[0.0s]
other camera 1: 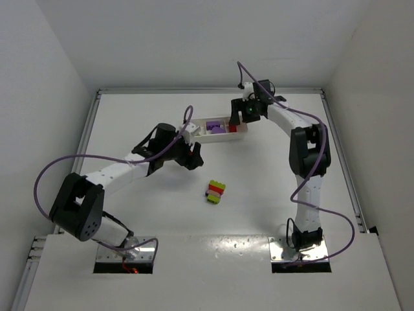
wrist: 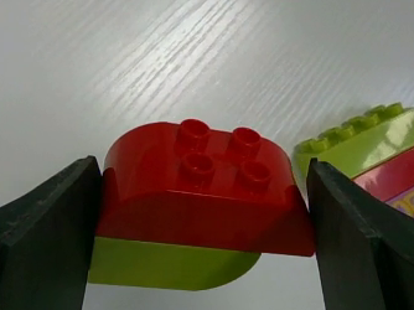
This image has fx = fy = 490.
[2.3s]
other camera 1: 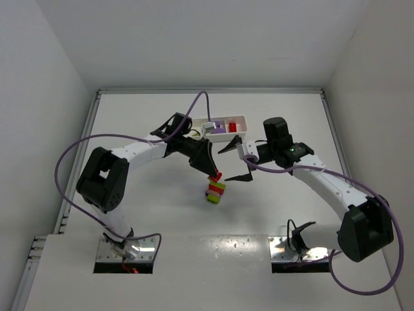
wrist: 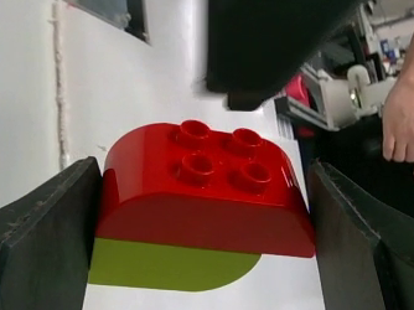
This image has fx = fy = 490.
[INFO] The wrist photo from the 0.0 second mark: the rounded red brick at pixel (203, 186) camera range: 0.129m
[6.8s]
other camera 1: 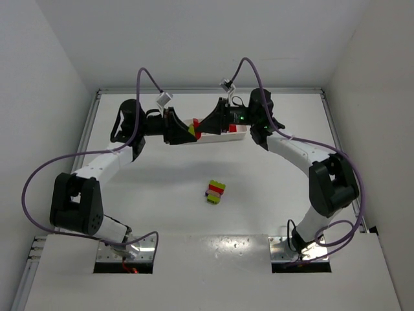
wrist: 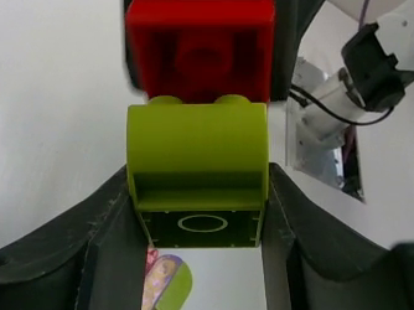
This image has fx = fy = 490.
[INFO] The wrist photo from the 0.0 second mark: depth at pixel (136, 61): 0.254m
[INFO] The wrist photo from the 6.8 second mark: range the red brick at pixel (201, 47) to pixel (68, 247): 0.051m
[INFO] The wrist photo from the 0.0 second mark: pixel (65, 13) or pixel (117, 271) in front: Pixel (117, 271)
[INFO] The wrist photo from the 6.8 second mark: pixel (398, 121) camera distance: 0.793m
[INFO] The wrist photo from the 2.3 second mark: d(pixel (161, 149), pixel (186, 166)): 0.014m
